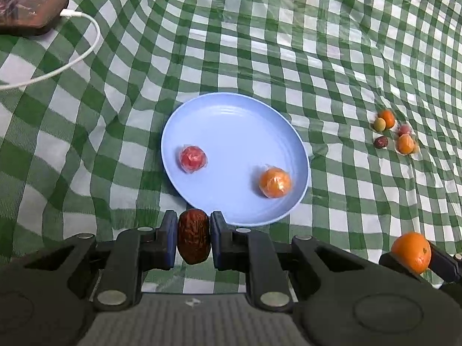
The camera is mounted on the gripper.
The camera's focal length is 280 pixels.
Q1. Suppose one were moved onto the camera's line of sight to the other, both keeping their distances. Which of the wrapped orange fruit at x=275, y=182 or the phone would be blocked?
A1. the wrapped orange fruit

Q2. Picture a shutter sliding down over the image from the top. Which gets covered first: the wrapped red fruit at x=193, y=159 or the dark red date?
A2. the wrapped red fruit

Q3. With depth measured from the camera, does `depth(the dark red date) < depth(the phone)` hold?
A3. yes

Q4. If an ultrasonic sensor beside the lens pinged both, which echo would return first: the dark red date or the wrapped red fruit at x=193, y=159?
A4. the dark red date

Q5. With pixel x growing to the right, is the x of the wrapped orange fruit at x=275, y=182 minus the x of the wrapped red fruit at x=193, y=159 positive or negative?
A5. positive

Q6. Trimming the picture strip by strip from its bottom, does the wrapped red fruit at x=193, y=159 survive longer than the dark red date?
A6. yes

